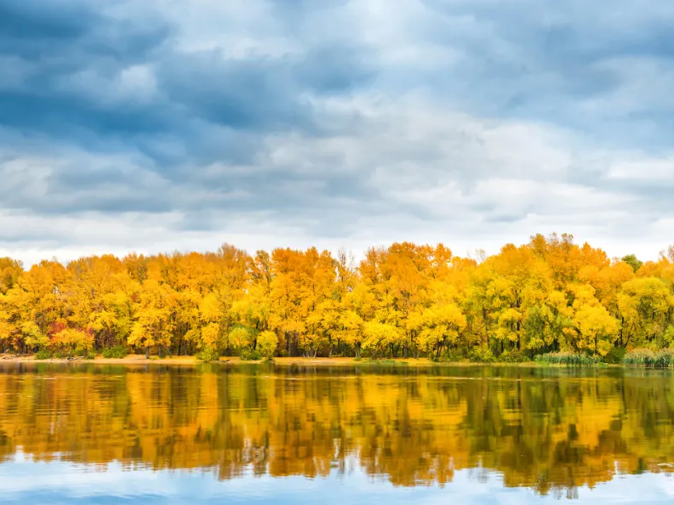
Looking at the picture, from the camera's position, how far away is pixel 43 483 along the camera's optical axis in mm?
16554

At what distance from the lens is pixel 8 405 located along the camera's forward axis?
1332 inches

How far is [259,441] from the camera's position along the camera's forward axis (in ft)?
72.9

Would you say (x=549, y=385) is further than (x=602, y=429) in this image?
Yes

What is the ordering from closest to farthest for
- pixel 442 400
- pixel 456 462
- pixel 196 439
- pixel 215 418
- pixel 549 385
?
1. pixel 456 462
2. pixel 196 439
3. pixel 215 418
4. pixel 442 400
5. pixel 549 385

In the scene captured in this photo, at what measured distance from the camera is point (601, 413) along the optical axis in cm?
2950

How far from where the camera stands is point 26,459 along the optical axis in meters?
19.5

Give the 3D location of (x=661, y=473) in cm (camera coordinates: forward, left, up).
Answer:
(1697, -792, -539)

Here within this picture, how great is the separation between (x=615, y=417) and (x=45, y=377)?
4883 cm

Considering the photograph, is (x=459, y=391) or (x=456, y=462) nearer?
(x=456, y=462)

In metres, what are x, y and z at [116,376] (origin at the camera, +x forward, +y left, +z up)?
(62.90, 19.30, -10.87)

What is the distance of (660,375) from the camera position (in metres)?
59.2

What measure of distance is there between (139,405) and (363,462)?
1833cm

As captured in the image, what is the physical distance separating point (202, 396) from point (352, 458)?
867 inches

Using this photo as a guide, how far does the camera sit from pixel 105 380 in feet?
182

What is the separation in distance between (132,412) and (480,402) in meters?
16.4

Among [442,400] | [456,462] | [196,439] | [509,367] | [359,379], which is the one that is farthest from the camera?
[509,367]

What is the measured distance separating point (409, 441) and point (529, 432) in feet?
15.2

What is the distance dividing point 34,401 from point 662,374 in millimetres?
49854

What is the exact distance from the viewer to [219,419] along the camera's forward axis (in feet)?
91.9

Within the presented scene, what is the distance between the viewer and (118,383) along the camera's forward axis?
52081 mm

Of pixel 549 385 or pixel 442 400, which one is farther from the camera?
pixel 549 385

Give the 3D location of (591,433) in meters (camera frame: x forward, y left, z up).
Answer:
(23.73, -8.63, -6.15)
